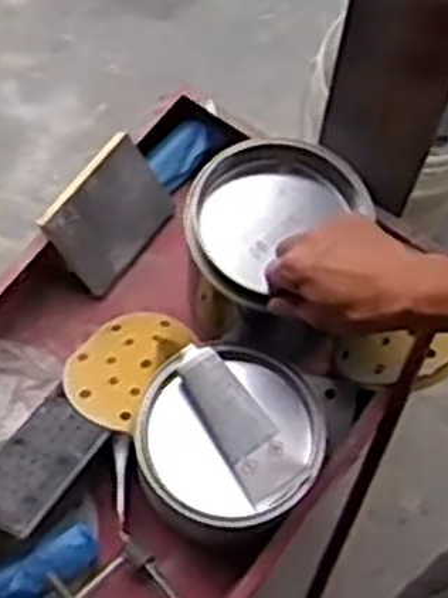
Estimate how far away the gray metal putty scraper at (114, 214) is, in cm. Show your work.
Opposite edges: (149, 165), (64, 261)
True span ≈ 11.8 cm
Apparent span = √((149 − 64)² + (261 − 165)²) = 128 px
Focal length ≈ 1030 px
Distance = focal length × true span ÷ apparent span = 1030 × 11.8 ÷ 128 = 95.0 cm
